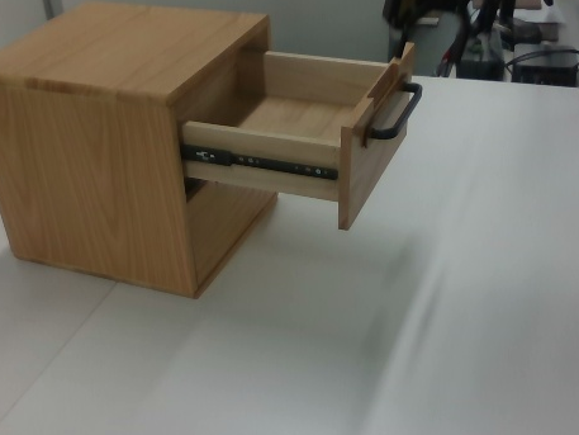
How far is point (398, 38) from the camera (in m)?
1.00
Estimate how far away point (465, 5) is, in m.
0.97
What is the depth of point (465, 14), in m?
0.97
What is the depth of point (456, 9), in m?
0.98
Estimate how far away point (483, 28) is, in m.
0.99
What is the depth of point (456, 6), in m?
0.97
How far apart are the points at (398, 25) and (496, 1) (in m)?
0.12
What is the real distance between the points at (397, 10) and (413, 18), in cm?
2.5
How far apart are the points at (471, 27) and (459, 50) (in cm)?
3.3
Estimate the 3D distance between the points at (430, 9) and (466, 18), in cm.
5.1
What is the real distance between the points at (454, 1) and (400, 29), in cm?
7.2
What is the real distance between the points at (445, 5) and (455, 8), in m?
0.01
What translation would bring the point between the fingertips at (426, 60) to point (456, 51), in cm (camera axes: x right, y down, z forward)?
3.9, -1.0, -0.6
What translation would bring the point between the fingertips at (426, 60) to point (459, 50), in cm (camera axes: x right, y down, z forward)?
4.0, -0.9, -1.4
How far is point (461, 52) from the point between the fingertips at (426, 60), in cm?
4.6
